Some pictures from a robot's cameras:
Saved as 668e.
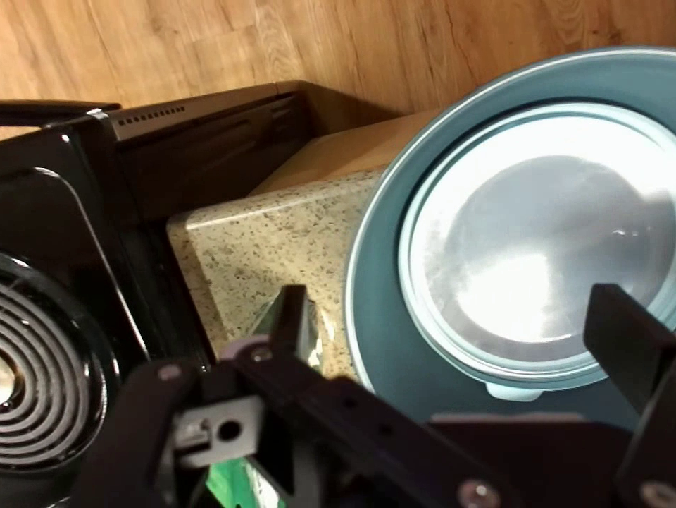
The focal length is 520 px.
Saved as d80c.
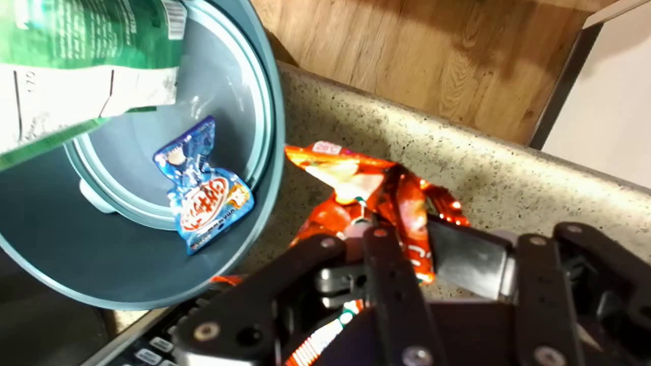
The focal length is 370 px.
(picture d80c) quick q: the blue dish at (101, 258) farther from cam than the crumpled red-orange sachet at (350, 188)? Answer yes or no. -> yes
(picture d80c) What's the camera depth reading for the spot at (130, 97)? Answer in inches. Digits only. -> 11.2
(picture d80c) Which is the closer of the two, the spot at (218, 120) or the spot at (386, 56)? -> spot at (218, 120)
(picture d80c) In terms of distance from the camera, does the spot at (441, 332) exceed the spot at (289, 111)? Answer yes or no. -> no
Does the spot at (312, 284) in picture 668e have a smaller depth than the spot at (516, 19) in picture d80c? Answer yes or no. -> yes
